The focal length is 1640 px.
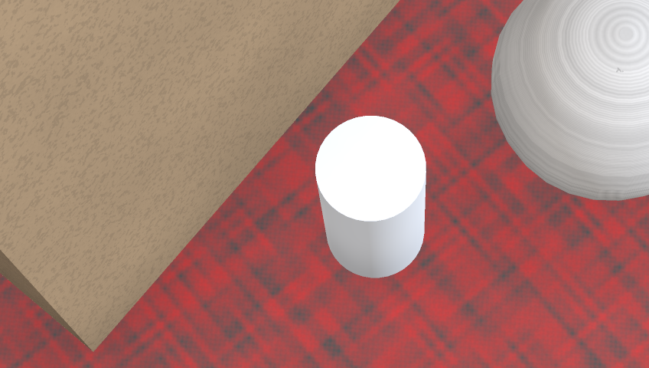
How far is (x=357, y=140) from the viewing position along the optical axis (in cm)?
46.2

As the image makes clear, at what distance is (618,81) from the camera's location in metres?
0.46

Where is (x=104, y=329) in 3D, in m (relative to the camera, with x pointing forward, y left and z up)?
(0.507, 0.068, -0.045)

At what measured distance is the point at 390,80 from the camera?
1.756 feet

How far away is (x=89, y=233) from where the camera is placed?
0.44 m

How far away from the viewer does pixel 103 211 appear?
439mm

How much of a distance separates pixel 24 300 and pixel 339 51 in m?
0.13

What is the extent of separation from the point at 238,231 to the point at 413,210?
7.9 cm

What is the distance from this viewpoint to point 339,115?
53.2 cm

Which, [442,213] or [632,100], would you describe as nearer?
[632,100]

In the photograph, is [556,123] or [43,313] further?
[43,313]

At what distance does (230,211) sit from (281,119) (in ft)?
0.11

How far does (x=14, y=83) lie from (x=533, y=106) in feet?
0.58

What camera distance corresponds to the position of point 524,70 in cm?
47.1

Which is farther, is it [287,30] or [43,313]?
[43,313]

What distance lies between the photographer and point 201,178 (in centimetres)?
49.1

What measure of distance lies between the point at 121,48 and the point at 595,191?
0.17 metres

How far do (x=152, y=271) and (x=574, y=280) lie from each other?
132 mm

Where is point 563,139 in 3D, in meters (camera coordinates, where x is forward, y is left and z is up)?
(0.467, -0.068, 0.013)

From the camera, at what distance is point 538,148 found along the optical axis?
47.6cm

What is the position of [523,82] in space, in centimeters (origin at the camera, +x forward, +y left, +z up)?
(47.1, -5.7, 2.9)
